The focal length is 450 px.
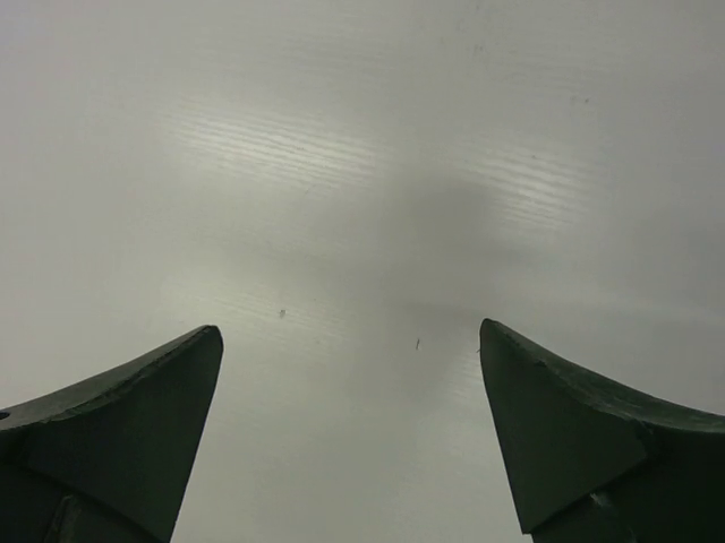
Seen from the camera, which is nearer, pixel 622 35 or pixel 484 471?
pixel 622 35

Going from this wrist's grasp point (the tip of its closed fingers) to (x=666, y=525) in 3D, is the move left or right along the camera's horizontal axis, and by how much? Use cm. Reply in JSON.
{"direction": "right", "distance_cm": 4.7}

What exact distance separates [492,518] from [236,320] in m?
0.214

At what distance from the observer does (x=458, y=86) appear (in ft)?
0.825

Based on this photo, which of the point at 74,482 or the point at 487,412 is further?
the point at 487,412

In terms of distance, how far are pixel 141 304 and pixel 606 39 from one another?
339mm

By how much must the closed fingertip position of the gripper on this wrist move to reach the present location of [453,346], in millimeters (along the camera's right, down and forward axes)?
(60, 25, 126)

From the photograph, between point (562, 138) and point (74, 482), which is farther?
point (562, 138)

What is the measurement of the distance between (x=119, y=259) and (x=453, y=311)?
24.1 cm

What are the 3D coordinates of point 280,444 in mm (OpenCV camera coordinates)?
(-60, 120, 317)

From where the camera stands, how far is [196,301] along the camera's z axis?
31.5cm

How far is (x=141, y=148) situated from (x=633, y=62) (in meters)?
0.305

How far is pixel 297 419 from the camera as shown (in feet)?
1.018

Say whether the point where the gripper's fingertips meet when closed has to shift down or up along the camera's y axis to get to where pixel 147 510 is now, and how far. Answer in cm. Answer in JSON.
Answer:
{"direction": "down", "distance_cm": 3.4}

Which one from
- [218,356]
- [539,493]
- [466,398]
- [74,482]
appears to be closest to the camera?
[74,482]

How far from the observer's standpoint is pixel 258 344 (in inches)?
12.14

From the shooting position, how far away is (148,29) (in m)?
0.291

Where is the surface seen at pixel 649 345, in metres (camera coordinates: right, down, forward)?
(0.160, 0.040, 0.249)

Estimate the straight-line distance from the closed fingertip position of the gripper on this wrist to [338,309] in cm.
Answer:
14.2

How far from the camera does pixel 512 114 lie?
0.811 feet

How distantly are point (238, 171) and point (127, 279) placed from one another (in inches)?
4.77

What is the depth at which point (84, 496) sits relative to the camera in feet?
0.254

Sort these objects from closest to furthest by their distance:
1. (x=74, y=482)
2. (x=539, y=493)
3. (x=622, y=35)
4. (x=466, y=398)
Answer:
(x=74, y=482) → (x=539, y=493) → (x=622, y=35) → (x=466, y=398)

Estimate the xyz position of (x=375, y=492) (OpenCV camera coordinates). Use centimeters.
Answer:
(0.7, 14.9, 30.5)

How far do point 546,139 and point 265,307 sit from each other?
7.92 inches

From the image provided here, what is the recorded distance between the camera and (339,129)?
0.271m

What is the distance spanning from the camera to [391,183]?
0.269 metres
